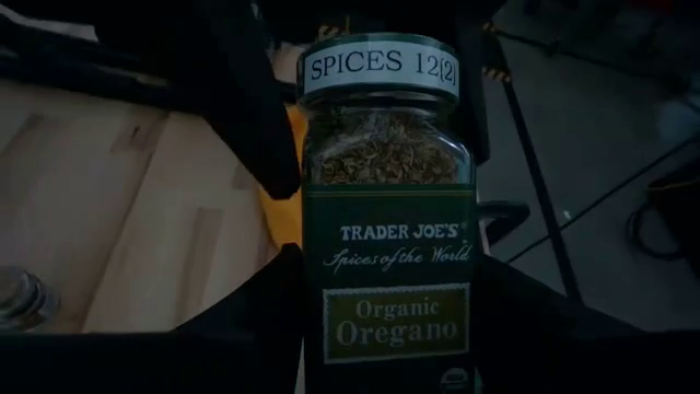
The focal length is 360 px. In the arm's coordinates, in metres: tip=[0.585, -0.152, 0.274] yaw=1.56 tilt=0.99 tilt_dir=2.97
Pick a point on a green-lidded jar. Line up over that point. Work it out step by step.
Green-lidded jar: pixel (389, 196)
Where the gripper would land: (387, 259)
Offset right in the image ≈ -0.009 m
Offset up in the image ≈ 0.001 m
Image right, in the arm's axes = (cos(yaw), sin(yaw)) = (cos(1.56), sin(1.56)) = (0.011, 1.000)
Image up, in the arm's axes = (-sin(yaw), cos(yaw)) = (-1.000, 0.011)
Move = offset right · image right + offset up · image up = -0.009 · (0.011, 1.000) + 0.001 · (-1.000, 0.011) = (-0.001, -0.009) m
New position = tip + move = (0.585, -0.152) + (-0.001, -0.009) = (0.584, -0.161) m
Distance to move = √((-0.001)² + (-0.009)²) = 0.009 m
Already lined up (within 0.02 m)? 0.009 < 0.02, so yes
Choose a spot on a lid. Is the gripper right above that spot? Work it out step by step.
Lid: pixel (375, 61)
Where the gripper would land: (387, 259)
Offset right in the image ≈ -0.016 m
Offset up in the image ≈ 0.026 m
Image right, in the arm's axes = (cos(yaw), sin(yaw)) = (cos(1.56), sin(1.56)) = (0.011, 1.000)
Image up, in the arm's axes = (-sin(yaw), cos(yaw)) = (-1.000, 0.011)
Move = offset right · image right + offset up · image up = -0.016 · (0.011, 1.000) + 0.026 · (-1.000, 0.011) = (-0.026, -0.016) m
New position = tip + move = (0.585, -0.152) + (-0.026, -0.016) = (0.559, -0.168) m
Distance to move = √((-0.026)² + (-0.016)²) = 0.031 m
Lined up (within 0.02 m)? 0.031 ≥ 0.02, so no
